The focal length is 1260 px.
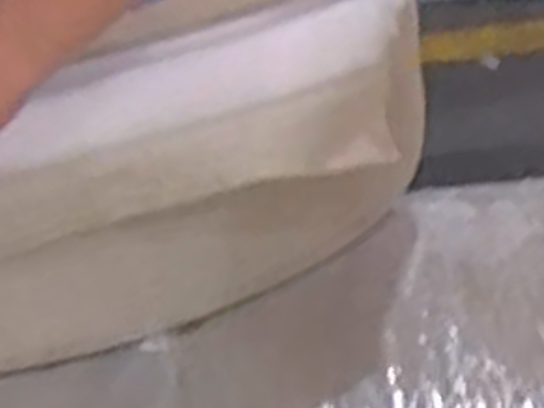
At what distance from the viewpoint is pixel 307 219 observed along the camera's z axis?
0.928m

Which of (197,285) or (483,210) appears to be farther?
(483,210)

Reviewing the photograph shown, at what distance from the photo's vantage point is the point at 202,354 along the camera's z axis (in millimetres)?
953

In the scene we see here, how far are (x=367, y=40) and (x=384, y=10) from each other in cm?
2.6

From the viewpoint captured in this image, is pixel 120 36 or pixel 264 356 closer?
pixel 120 36

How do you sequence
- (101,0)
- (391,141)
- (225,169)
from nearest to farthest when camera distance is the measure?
(101,0) → (225,169) → (391,141)

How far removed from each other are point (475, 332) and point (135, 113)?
305mm

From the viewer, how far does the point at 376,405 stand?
2.873ft

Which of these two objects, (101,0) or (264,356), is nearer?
(101,0)

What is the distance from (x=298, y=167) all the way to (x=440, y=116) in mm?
1567

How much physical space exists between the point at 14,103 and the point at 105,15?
77 millimetres

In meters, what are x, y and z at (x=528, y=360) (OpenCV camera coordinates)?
(0.184, 0.112, 0.918)

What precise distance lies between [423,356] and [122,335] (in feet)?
0.714

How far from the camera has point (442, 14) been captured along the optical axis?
2572 millimetres

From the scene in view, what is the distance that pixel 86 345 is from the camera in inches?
35.99

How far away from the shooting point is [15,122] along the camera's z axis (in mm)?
771

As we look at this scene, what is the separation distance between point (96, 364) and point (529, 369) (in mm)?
312

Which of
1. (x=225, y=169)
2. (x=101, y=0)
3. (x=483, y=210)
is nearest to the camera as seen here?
(x=101, y=0)

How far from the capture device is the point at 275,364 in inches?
38.92

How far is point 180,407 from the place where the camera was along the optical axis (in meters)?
0.856

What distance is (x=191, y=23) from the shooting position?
2.828 feet

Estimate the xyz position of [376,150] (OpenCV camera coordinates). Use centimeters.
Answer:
(7.6, -3.9, 91.8)

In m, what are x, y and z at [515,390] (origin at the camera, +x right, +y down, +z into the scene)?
(0.171, 0.131, 0.903)
